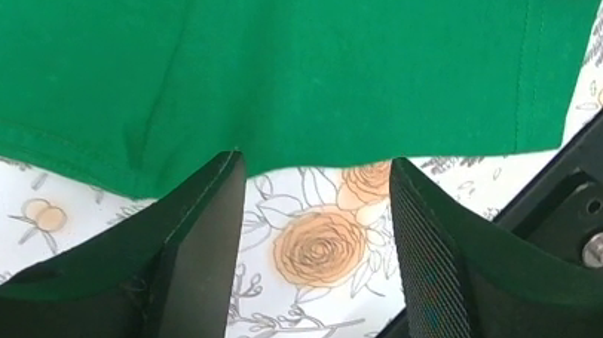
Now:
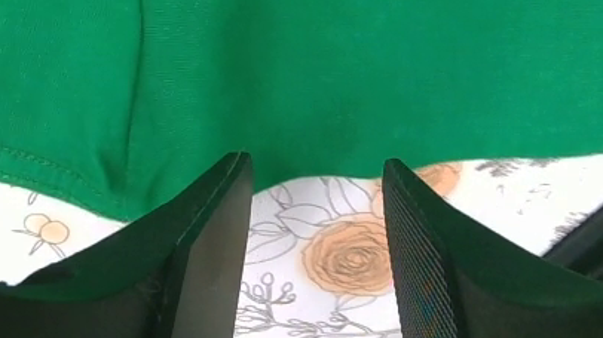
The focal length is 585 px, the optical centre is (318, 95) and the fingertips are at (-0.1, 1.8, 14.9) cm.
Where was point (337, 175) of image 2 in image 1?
[313, 166]
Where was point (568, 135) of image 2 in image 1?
[489, 138]
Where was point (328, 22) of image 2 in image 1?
[324, 35]
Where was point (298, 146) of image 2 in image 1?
[288, 138]
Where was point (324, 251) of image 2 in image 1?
[293, 241]
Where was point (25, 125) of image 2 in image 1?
[57, 106]
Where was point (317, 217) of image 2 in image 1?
[291, 207]
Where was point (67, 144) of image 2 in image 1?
[95, 123]
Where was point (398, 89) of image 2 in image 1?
[370, 93]
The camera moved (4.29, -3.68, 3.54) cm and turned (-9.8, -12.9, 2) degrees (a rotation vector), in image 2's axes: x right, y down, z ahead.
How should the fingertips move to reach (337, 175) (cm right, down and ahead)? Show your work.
Match in image 1: (313, 166)
Lens distortion: small
Corrected for the turn = (313, 166) rotated by (9.8, 12.9, -2) degrees = (447, 63)
Shift in y = 63 - 175 = -112 px
Pixels from centre = 63 - 95 = -32 px
Depth = (focal length × move down - pixels from centre × move ahead) / shift = (585 × (-3.68) - (-32) × 3.54) / (-112) = (-2152.8 - (-113.28)) / (-112) = -2039.52 / (-112) = 18.2 cm
Right of the camera = (x - centre x) × depth / focal length = (337 - 318) × 18.2 / 585 = 0.6 cm
Down from the camera = (y - centre y) × depth / focal length = (175 - 95) × 18.2 / 585 = 2.5 cm
Offset = (right, down, depth) - fingertips = (0.6, 2.5, 18.2) - (-0.1, 1.8, 14.9) = (0.7, 0.7, 3.3) cm
Would the fingertips close on that exact spot? no
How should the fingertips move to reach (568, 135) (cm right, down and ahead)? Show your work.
Match in image 1: (489, 138)
Lens distortion: small
Corrected for the turn = (489, 138) rotated by (9.8, 12.9, -2) degrees = (646, 27)
Shift in y = 27 - 135 = -108 px
Pixels from centre = 27 - 95 = -68 px
Depth = (focal length × move down - pixels from centre × move ahead) / shift = (585 × (-3.68) - (-68) × 3.54) / (-108) = (-2152.8 - (-240.72)) / (-108) = -1912.08 / (-108) = 17.7 cm
Right of the camera = (x - centre x) × depth / focal length = (568 - 318) × 17.7 / 585 = 7.6 cm
Down from the camera = (y - centre y) × depth / focal length = (135 - 95) × 17.7 / 585 = 1.2 cm
Offset = (right, down, depth) - fingertips = (7.6, 1.2, 17.7) - (-0.1, 1.8, 14.9) = (7.7, -0.6, 2.8) cm
Would the fingertips close on that exact spot? no
